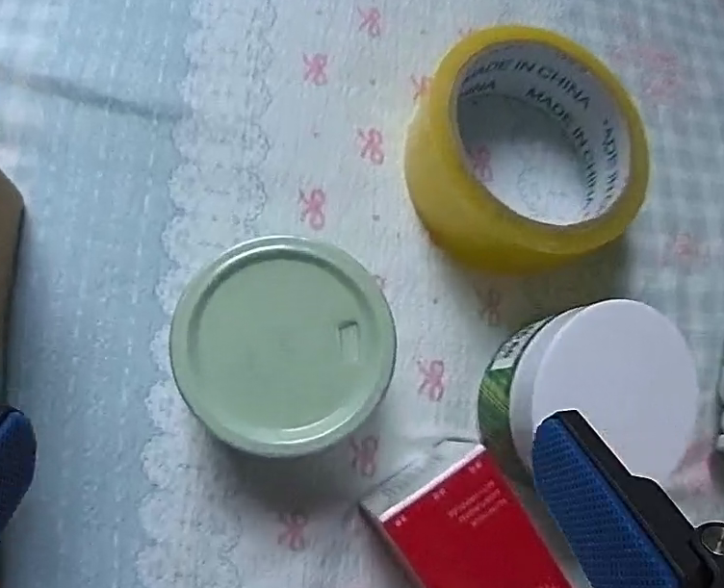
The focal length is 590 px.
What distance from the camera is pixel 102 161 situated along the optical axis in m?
0.21

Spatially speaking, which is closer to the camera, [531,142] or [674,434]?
[674,434]

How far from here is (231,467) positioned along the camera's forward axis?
20.2cm

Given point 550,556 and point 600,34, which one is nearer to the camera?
point 550,556

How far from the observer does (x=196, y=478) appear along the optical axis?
199mm

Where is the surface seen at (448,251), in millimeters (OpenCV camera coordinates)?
(34, -16, 230)

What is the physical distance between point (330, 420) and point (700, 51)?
11.40 inches

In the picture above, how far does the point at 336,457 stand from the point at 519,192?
0.427ft

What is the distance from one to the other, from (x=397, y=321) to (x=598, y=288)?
90 millimetres

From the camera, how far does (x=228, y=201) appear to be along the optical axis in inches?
8.62

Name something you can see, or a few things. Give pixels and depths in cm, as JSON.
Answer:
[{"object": "yellow tape roll", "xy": [528, 146], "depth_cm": 24.9}, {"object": "white-lidded green jar", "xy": [593, 392], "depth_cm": 17.6}, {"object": "pale green tin lid", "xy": [283, 345], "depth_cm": 17.8}, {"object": "red box", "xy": [494, 584], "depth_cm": 17.3}]

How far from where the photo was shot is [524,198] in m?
0.24

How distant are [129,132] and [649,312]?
0.20 m

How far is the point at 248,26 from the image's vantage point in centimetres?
23.3

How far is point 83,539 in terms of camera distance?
7.29 inches

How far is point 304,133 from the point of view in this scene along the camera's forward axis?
0.23 m

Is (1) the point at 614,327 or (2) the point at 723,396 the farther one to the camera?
(2) the point at 723,396

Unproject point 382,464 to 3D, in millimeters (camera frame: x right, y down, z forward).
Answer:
(9, 63, 212)
